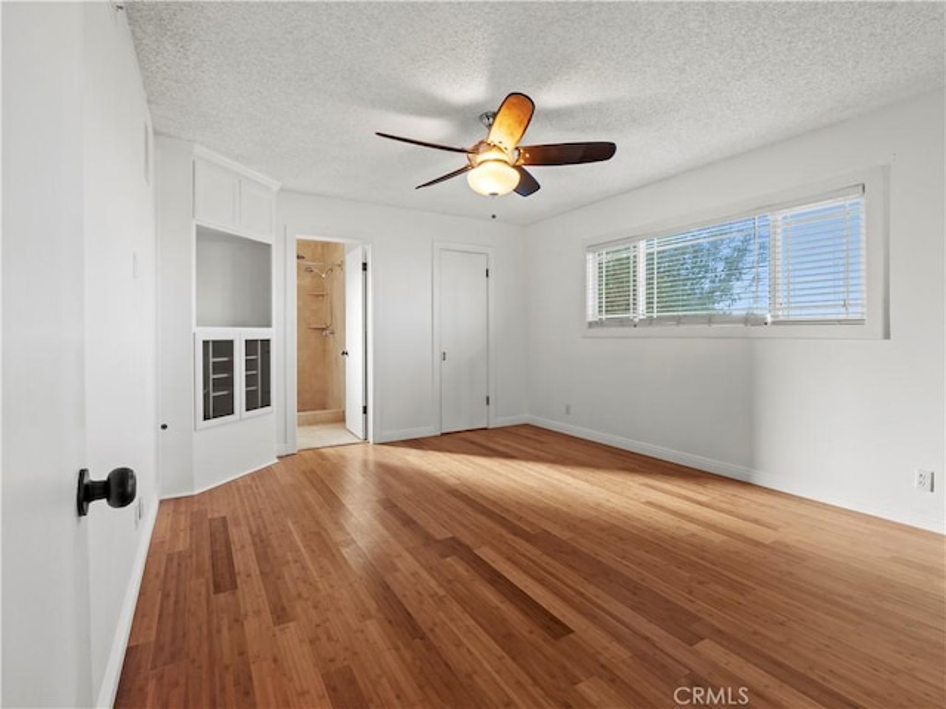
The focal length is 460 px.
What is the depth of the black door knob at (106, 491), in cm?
73.0
